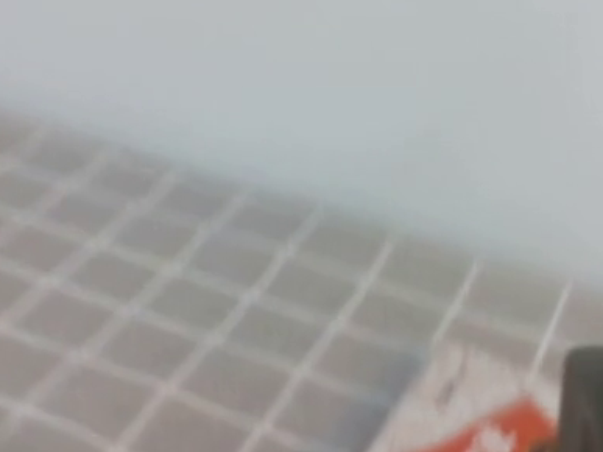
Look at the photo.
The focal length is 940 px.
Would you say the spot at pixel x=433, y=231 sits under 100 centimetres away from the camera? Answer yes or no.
yes
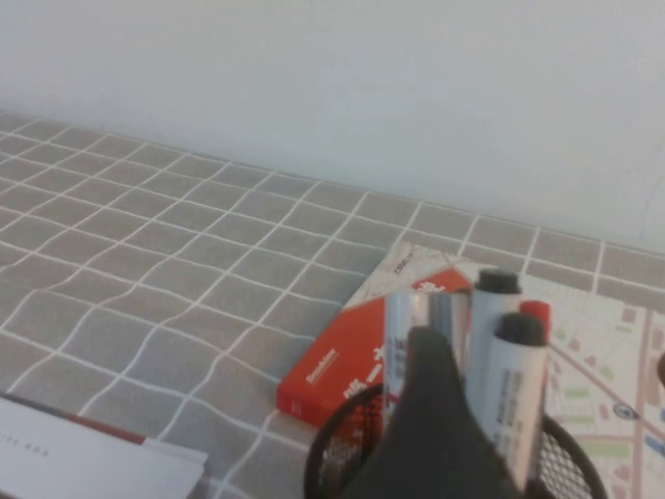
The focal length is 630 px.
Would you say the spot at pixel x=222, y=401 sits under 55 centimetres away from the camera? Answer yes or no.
yes
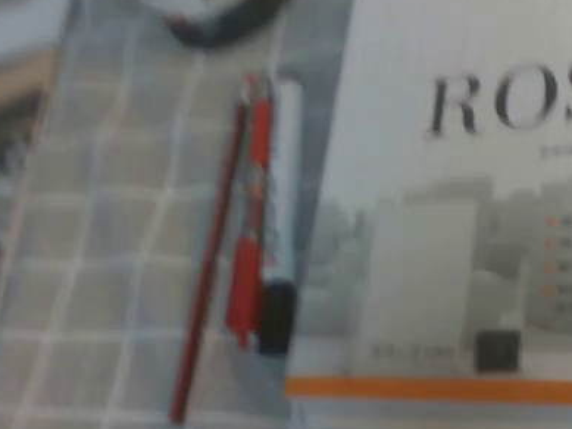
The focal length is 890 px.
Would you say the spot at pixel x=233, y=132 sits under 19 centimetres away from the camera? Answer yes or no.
no
